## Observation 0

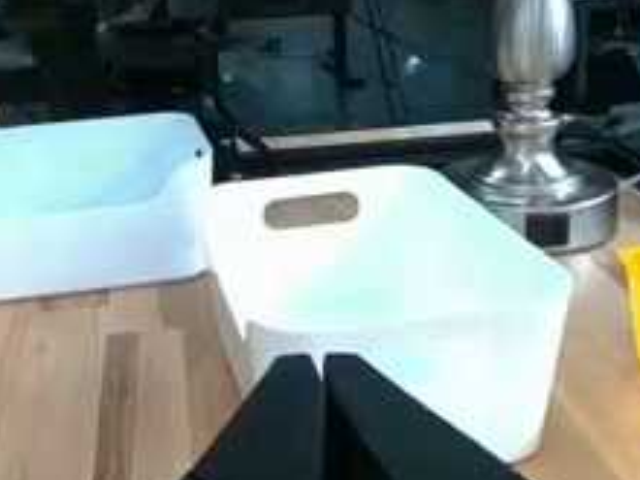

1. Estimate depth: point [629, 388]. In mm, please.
About 491 mm
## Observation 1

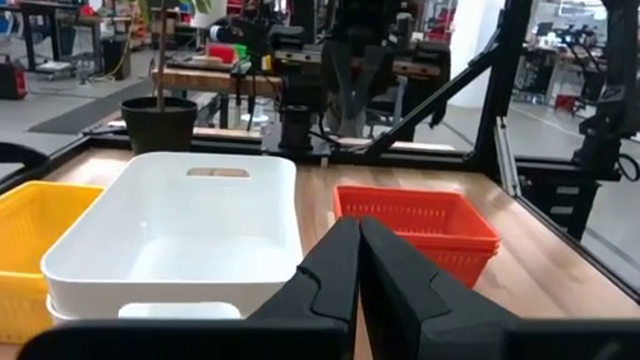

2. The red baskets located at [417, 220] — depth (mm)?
About 492 mm
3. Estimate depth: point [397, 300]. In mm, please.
About 70 mm
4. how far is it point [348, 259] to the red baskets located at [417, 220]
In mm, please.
About 429 mm
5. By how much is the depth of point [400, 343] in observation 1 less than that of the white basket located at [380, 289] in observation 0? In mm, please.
508 mm
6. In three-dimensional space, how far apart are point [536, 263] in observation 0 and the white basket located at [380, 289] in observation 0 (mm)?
About 162 mm
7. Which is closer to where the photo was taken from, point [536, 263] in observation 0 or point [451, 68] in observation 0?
Point [536, 263] in observation 0
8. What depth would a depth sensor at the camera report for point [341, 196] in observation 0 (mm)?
About 572 mm
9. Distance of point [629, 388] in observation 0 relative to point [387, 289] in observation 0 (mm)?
About 150 mm
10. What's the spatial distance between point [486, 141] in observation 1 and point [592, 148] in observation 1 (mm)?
About 232 mm
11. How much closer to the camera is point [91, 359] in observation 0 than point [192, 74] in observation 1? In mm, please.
1147 mm
